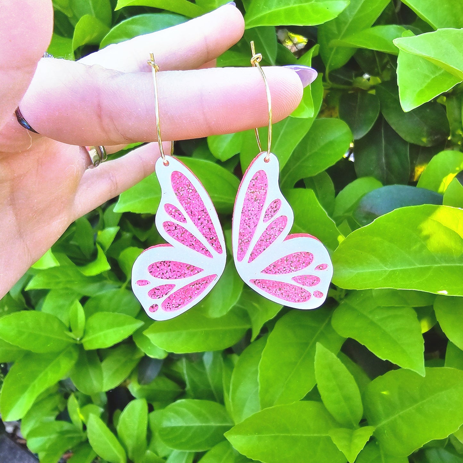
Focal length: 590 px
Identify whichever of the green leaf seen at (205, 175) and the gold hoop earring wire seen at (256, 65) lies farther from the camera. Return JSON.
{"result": "green leaf"}
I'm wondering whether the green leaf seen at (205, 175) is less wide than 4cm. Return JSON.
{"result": true}
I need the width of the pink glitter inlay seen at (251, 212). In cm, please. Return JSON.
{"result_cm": 0.5}
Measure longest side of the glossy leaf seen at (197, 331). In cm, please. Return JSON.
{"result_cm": 3.0}
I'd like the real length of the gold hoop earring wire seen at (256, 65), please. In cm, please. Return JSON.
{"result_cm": 3.0}
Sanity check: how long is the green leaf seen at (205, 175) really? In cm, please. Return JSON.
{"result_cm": 3.4}
